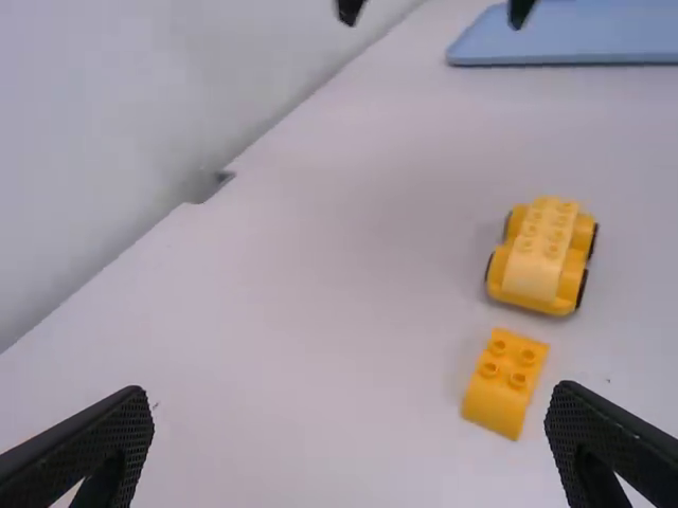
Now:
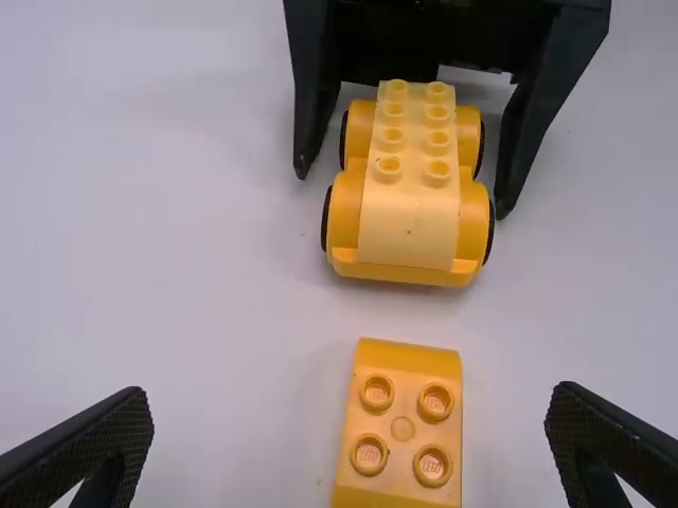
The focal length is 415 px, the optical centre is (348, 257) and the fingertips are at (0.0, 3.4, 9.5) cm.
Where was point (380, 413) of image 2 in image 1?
[498, 356]
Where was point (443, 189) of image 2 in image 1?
[554, 260]
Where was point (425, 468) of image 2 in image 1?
[514, 380]
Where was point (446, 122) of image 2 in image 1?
[566, 224]
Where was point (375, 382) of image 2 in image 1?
[498, 343]
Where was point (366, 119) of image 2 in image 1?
[521, 217]
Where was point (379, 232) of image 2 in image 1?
[514, 278]
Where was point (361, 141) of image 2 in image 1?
[515, 229]
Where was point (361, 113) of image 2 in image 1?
[519, 214]
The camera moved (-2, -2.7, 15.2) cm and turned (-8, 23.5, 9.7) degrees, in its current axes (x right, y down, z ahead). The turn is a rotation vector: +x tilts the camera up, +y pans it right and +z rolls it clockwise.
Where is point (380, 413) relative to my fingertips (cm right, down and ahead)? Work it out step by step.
Match in image 1: (498, 356)
Lens distortion: small
Corrected for the turn = (498, 356) rotated by (8, -23.5, -9.7) degrees = (330, 281)
Disparity in y = 281 - 413 = -132 px
Pixels from centre = 281 - 257 = 24 px
Depth = (focal length * move down - pixels from centre * move ahead) / disparity = (415 * (-2.7) - 24 * 15.2) / (-132) = (-1120.5 - 364.8) / (-132) = -1485.3 / (-132) = 11.3 cm
Right of the camera = (x - centre x) * depth / focal length = (380 - 348) * 11.3 / 415 = 0.9 cm
Down from the camera = (y - centre y) * depth / focal length = (413 - 257) * 11.3 / 415 = 4.2 cm
From the fingertips = (right, down, depth) - fingertips = (0.9, 4.2, 11.3) - (0.0, 3.4, 9.5) = (0.9, 0.8, 1.8) cm
Between the fingers? maybe
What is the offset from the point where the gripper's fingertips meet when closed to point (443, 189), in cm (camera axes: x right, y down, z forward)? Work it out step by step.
Match in image 1: (554, 260)
Lens distortion: small
Corrected for the turn = (554, 260) rotated by (8, -23.5, -9.7) degrees = (364, 186)
Disparity in x = 364 - 443 = -79 px
Pixels from centre = 364 - 348 = 16 px
Depth = (focal length * move right - pixels from centre * move ahead) / disparity = (415 * (-2) - 16 * 15.2) / (-79) = (-830 - 243.2) / (-79) = -1073.2 / (-79) = 13.6 cm
Right of the camera = (x - centre x) * depth / focal length = (443 - 348) * 13.6 / 415 = 3.1 cm
Down from the camera = (y - centre y) * depth / focal length = (189 - 257) * 13.6 / 415 = -2.2 cm
From the fingertips = (right, down, depth) - fingertips = (3.1, -2.2, 13.6) - (0.0, 3.4, 9.5) = (3.1, -5.6, 4.1) cm
Between the fingers? no
